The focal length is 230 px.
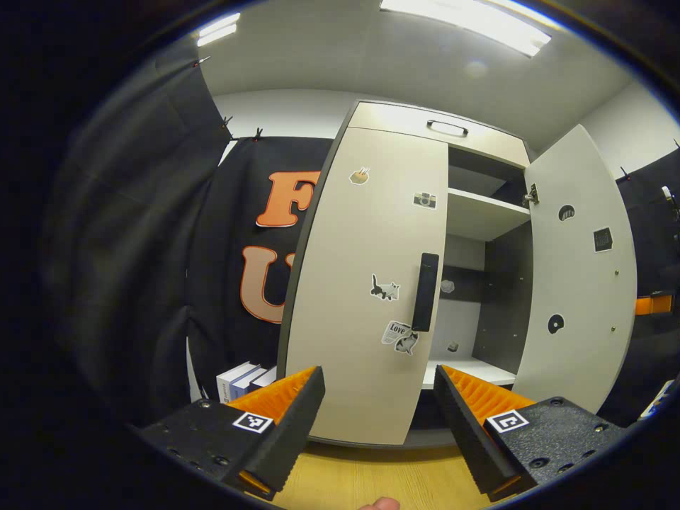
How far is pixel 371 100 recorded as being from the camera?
0.532m

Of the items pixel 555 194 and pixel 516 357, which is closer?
pixel 555 194

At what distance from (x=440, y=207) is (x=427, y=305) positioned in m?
0.222

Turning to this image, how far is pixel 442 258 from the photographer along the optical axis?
1.265ft

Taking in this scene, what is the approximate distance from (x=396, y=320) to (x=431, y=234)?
7.58 inches

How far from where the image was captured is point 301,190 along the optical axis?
933mm

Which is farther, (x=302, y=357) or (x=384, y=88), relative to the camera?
(x=384, y=88)

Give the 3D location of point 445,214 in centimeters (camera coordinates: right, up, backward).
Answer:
(20.4, 9.1, -40.4)

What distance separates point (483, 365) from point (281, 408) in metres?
0.652

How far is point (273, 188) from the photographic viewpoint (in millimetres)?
951

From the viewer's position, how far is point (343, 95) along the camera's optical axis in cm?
178.7

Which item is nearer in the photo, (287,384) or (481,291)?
(287,384)

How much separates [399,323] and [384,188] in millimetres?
294

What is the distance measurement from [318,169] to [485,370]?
3.506 ft

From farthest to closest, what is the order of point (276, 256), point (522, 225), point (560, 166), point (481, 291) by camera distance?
point (276, 256) > point (481, 291) > point (522, 225) > point (560, 166)

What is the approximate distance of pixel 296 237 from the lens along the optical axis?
0.876 m

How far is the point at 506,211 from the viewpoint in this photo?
1.415ft

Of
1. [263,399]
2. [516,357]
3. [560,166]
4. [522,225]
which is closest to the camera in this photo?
[263,399]

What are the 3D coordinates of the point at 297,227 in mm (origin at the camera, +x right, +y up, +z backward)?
(-173, 125, -886)

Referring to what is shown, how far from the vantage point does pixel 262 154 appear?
1.034 metres

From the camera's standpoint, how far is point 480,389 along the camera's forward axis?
0.085m

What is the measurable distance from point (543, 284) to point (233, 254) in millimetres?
1049

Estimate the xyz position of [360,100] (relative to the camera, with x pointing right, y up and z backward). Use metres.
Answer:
(0.036, 0.529, -0.536)
